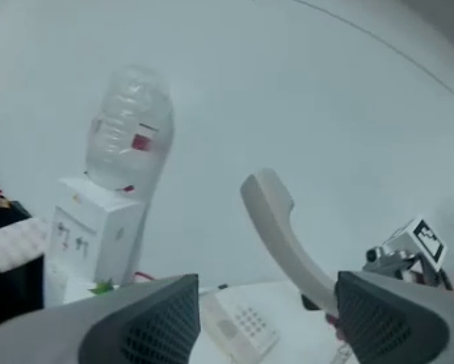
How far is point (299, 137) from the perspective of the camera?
85.5cm

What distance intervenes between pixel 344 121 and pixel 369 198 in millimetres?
410

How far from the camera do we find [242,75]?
882mm

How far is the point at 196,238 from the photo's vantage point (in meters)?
0.937

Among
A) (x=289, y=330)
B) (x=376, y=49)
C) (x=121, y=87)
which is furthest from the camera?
(x=376, y=49)

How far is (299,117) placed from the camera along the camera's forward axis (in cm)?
85.1

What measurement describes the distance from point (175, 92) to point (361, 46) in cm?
102.1

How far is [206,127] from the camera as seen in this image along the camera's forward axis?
914mm

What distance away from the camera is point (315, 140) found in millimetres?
844

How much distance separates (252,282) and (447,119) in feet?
4.952

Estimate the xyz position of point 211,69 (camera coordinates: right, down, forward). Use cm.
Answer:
(-9.0, -54.9, 90.1)

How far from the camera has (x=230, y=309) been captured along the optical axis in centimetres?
46.0

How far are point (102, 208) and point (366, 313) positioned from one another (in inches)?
31.67

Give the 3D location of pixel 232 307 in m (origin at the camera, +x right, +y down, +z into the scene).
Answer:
(0.005, 0.325, 0.468)

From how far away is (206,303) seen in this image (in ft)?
1.471

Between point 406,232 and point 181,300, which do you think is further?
point 406,232

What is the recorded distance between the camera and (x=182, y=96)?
0.925m

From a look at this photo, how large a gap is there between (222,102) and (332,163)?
0.595 metres

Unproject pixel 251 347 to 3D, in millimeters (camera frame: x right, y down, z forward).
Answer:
(38, 379, 378)

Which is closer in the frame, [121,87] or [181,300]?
[181,300]

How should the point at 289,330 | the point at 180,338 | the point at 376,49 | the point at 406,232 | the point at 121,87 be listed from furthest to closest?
the point at 376,49 → the point at 121,87 → the point at 289,330 → the point at 406,232 → the point at 180,338

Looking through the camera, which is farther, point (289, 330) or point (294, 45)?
point (294, 45)

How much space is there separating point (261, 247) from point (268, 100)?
0.694 meters
